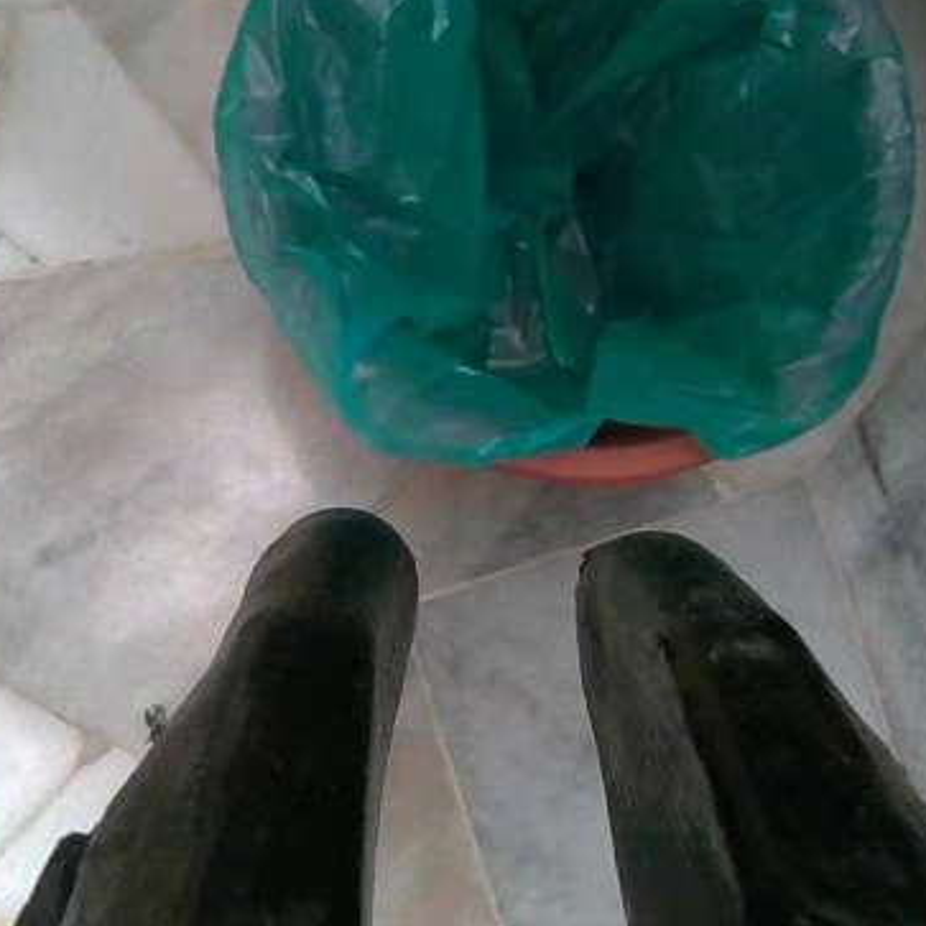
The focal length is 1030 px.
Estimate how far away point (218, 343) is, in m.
0.647
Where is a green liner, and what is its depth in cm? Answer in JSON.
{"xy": [580, 164], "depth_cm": 58.5}
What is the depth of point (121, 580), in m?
0.639
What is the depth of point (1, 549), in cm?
63.3
